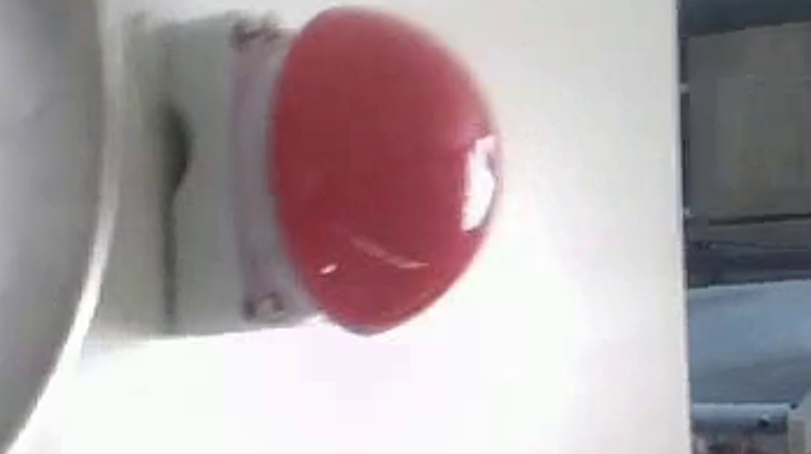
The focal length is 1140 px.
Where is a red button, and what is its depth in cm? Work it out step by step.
Location: (385, 147)
Endpoints: (385, 15), (385, 327)
Apparent span = 327 - 15 = 312 px
Actual span: about 8.3 cm
Depth = focal length * actual span / apparent span = 1140 * 8.3 / 312 = 30.3 cm
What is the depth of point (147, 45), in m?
0.300
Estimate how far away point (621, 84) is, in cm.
73.6
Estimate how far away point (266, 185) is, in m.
0.288
